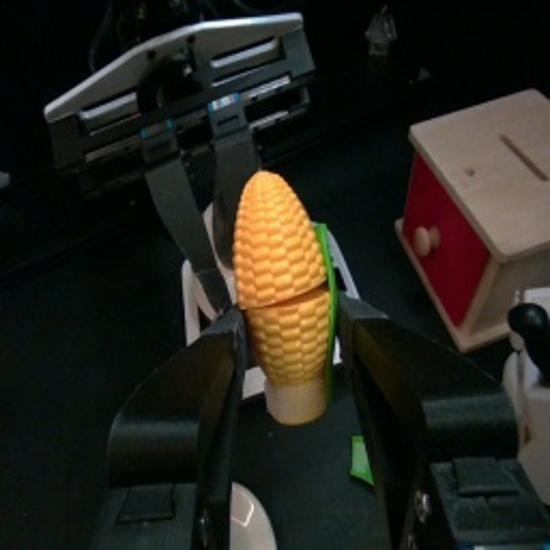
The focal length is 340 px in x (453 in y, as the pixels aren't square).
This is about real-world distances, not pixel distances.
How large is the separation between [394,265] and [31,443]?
37.9 centimetres

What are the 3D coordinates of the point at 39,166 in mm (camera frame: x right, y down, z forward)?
(-361, -126, 513)

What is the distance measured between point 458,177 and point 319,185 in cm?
20.0

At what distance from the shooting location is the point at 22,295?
420 millimetres

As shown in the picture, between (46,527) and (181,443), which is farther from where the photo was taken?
(46,527)

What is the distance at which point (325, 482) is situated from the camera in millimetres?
268

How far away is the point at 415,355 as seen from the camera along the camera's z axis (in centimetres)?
9.0

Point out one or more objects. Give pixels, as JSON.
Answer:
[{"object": "corn", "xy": [286, 269]}, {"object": "green husk", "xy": [334, 297]}]

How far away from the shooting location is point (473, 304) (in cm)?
27.1

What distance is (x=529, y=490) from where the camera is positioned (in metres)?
0.068

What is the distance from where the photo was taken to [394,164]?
44.3cm

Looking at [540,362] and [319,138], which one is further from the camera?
[319,138]

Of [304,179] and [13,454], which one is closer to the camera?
[13,454]

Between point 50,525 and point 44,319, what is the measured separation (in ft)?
0.619

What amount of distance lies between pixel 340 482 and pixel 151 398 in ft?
0.747

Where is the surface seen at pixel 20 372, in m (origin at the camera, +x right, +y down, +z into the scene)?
(-0.273, 0.078, 0.359)

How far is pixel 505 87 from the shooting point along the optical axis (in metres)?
0.404

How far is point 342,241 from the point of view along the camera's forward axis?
384mm
